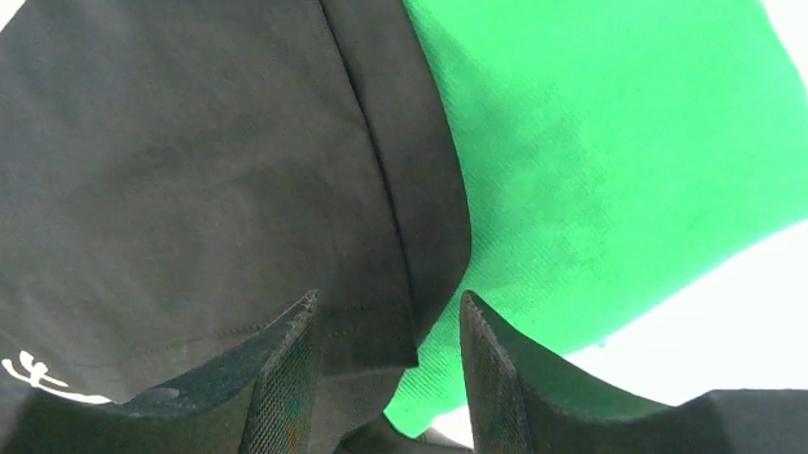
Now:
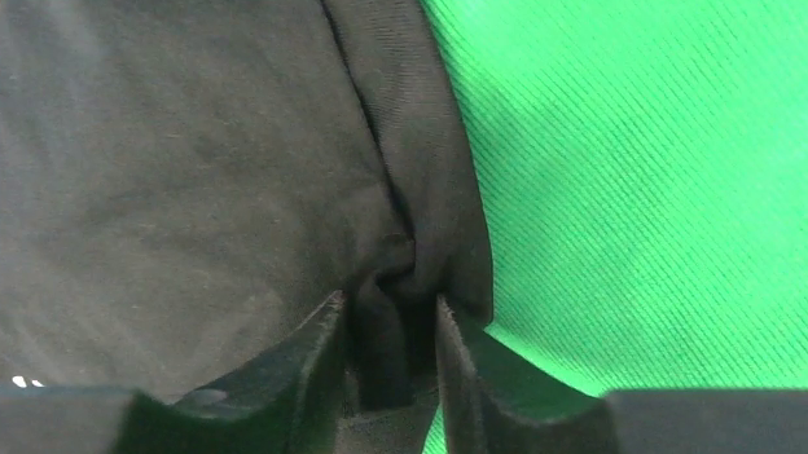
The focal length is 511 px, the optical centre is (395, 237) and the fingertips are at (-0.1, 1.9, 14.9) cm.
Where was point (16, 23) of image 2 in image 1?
[47, 14]
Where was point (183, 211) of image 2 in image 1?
[193, 167]
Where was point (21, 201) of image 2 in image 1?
[47, 164]
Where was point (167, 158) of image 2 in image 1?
[184, 117]
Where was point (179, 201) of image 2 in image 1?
[191, 157]
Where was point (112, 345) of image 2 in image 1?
[118, 301]
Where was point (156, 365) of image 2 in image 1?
[160, 318]
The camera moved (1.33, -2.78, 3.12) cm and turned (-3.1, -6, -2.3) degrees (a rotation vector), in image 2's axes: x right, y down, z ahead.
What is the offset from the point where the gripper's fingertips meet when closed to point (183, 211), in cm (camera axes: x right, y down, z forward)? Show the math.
In image 1: (193, 167)
Lens distortion: small
Corrected for the turn = (193, 167) rotated by (3.1, 6, 2.3) degrees = (254, 135)
Parallax in y = 135 − 211 = -76 px
Pixels from centre = 135 − 237 = -102 px
Depth = (focal length × move down − pixels from centre × move ahead) / parallax = (511 × (-2.78) − (-102) × 3.12) / (-76) = (-1420.58 − (-318.24)) / (-76) = -1102.34 / (-76) = 14.5 cm
Right of the camera = (x − centre x) × depth / focal length = (183 − 395) × 14.5 / 511 = -6.0 cm
Down from the camera = (y − centre y) × depth / focal length = (211 − 237) × 14.5 / 511 = -0.7 cm
Offset = (right, down, depth) − fingertips = (-6.0, -0.7, 14.5) − (-0.1, 1.9, 14.9) = (-5.9, -2.6, -0.4) cm
Between the fingers? no
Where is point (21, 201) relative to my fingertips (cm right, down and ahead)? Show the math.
In image 1: (47, 164)
Lens distortion: small
Corrected for the turn = (47, 164) rotated by (3.1, 6, 2.3) degrees = (121, 129)
Parallax in x = 121 − 21 = 100 px
Pixels from centre = 121 − 395 = -274 px
Depth = (focal length × move right − pixels from centre × move ahead) / parallax = (511 × 1.33 − (-274) × 3.12) / 100 = (679.63 − (-854.88)) / 100 = 1534.51 / 100 = 15.3 cm
Right of the camera ≈ -11.4 cm
Down from the camera ≈ -1.1 cm
Offset = (right, down, depth) − fingertips = (-11.4, -1.1, 15.3) − (-0.1, 1.9, 14.9) = (-11.3, -3.0, 0.4) cm
Between the fingers? no
